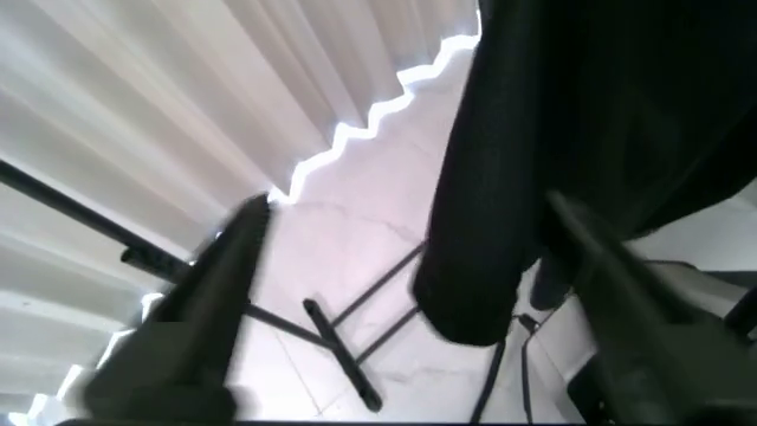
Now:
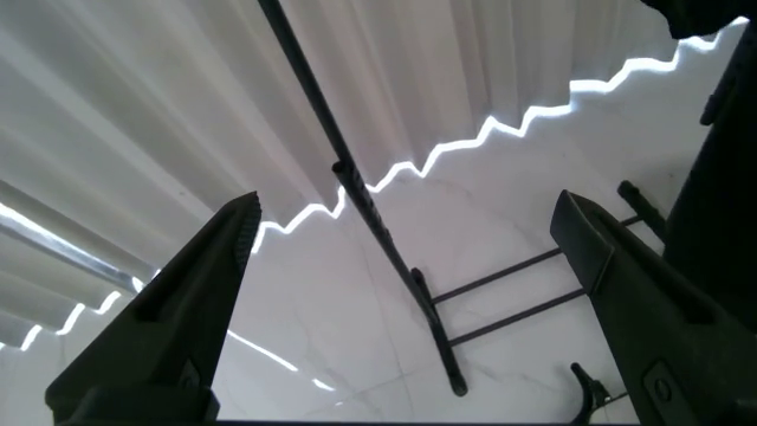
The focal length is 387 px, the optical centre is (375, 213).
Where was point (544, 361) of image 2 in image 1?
[444, 348]
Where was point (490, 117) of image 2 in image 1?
[339, 124]
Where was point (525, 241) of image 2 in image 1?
[400, 238]
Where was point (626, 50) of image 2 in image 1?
[437, 32]
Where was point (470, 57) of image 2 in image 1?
[293, 78]
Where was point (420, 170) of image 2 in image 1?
[288, 198]
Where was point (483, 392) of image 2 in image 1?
[396, 399]
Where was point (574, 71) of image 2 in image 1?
[396, 63]
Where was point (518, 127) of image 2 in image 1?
[366, 127]
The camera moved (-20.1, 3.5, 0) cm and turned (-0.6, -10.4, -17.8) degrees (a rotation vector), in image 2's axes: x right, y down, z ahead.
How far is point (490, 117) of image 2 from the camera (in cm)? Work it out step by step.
Same point in image 1: (339, 124)
Lens distortion: small
Without the rotation = (339, 124) rotated by (0.6, 10.4, 17.8) degrees = (438, 123)
Parallax in x = 438 - 490 = -52 px
Pixels from centre = 438 - 375 = 63 px
Depth = (focal length × move right - pixels from centre × move ahead) / parallax = (387 × (-20.1) - 63 × 0) / (-52) = (-7778.7 - 0) / (-52) = -7778.7 / (-52) = 149.6 cm
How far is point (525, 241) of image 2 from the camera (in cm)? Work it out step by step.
Same point in image 1: (400, 238)
Lens distortion: small
Without the rotation = (400, 238) rotated by (0.6, 10.4, 17.8) degrees = (462, 252)
Parallax in x = 462 - 525 = -63 px
Pixels from centre = 462 - 375 = 87 px
Depth = (focal length × move right - pixels from centre × move ahead) / parallax = (387 × (-20.1) - 87 × 0) / (-63) = (-7778.7 - 0) / (-63) = -7778.7 / (-63) = 123.5 cm
